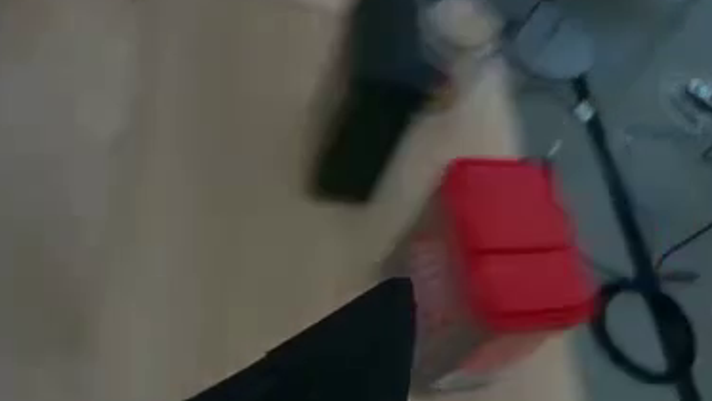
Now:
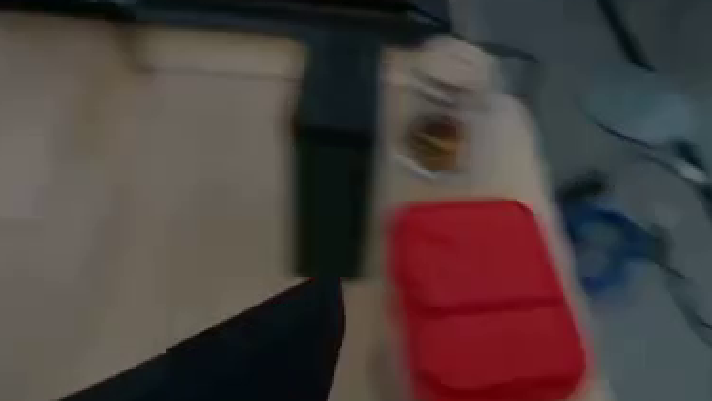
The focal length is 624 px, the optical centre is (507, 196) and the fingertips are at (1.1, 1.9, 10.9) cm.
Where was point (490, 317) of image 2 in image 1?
[521, 259]
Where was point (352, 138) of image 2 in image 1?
[406, 93]
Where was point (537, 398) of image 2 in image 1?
[550, 322]
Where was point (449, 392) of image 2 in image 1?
[494, 313]
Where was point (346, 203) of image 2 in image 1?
[381, 144]
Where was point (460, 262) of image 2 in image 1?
[498, 213]
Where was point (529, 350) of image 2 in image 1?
[550, 286]
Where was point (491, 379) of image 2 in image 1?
[524, 306]
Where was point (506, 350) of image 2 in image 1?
[533, 285]
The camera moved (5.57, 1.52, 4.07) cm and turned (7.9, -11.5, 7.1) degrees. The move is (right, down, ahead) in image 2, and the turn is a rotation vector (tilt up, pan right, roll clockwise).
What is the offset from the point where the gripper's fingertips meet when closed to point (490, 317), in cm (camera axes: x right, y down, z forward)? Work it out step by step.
In image 1: (521, 259)
Lens distortion: small
With the camera's turn undone = (521, 259) rotated by (-7.9, 11.5, -7.1) degrees = (664, 340)
Parallax in x = 664 - 490 = 174 px
Pixels from centre = 664 - 507 = 157 px
Depth = (focal length * move right - pixels from centre * move ahead) / parallax = (624 * 5.57 - 157 * 4.07) / 174 = (3475.68 - 638.99) / 174 = 2836.69 / 174 = 16.3 cm
Right of the camera = (x - centre x) * depth / focal length = (490 - 507) * 16.3 / 624 = -0.4 cm
Down from the camera = (y - centre y) * depth / focal length = (317 - 196) * 16.3 / 624 = 3.2 cm
Offset = (right, down, depth) - fingertips = (-0.4, 3.2, 16.3) - (1.1, 1.9, 10.9) = (-1.5, 1.3, 5.4) cm
Would closing now pinch that exact spot? no
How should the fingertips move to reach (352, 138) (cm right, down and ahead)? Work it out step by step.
In image 1: (406, 93)
Lens distortion: small
With the camera's turn undone = (406, 93) rotated by (-7.9, 11.5, -7.1) degrees = (526, 186)
Parallax in x = 526 - 352 = 174 px
Pixels from centre = 526 - 507 = 19 px
Depth = (focal length * move right - pixels from centre * move ahead) / parallax = (624 * 5.57 - 19 * 4.07) / 174 = (3475.68 - 77.33) / 174 = 3398.35 / 174 = 19.5 cm
Right of the camera = (x - centre x) * depth / focal length = (352 - 507) * 19.5 / 624 = -4.8 cm
Down from the camera = (y - centre y) * depth / focal length = (138 - 196) * 19.5 / 624 = -1.8 cm
Offset = (right, down, depth) - fingertips = (-4.8, -1.8, 19.5) - (1.1, 1.9, 10.9) = (-5.9, -3.7, 8.6) cm
Would closing now pinch that exact spot? no
